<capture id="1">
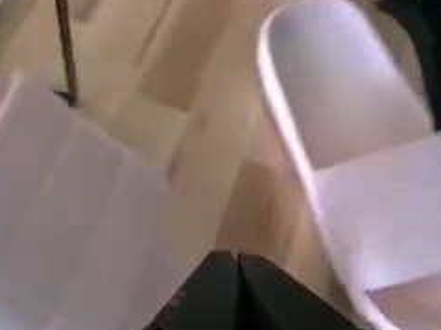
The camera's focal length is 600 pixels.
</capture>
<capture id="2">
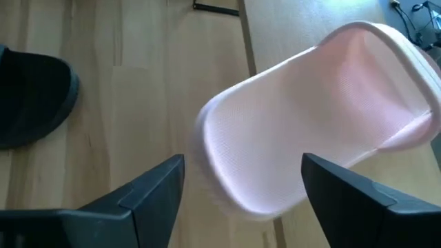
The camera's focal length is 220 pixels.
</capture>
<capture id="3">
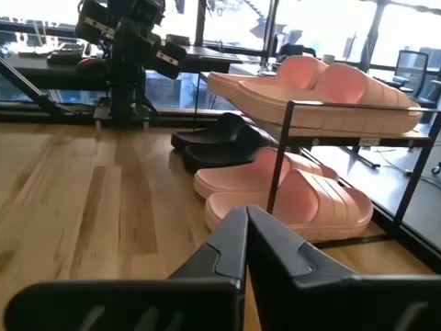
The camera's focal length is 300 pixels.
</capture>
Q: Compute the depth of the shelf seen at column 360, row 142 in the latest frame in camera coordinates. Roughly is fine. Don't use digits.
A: three hundred thirty-seven millimetres
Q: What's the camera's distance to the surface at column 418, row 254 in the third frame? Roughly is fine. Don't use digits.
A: three hundred seventy-eight millimetres
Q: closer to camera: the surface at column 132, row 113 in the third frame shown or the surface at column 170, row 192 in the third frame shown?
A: the surface at column 170, row 192 in the third frame shown
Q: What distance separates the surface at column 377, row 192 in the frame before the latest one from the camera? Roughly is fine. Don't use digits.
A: sixty-seven millimetres
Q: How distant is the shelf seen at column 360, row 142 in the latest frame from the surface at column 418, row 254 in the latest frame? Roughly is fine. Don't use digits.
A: one hundred seventy-five millimetres
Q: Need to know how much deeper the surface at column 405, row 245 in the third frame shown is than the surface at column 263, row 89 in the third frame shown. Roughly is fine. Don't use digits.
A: fifty-three millimetres
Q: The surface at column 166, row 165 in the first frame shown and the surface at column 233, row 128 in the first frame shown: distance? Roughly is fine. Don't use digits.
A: fifty-three millimetres
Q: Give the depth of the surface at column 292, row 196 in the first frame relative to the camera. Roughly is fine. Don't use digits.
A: three hundred eighty-two millimetres
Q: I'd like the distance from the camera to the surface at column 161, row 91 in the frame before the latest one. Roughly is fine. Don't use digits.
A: two hundred ninety-one millimetres
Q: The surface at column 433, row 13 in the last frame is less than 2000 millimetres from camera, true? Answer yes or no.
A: no
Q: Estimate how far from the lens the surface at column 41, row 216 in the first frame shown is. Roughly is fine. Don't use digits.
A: one hundred eighty-eight millimetres
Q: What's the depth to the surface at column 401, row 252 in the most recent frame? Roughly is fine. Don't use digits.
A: three hundred eighty-one millimetres
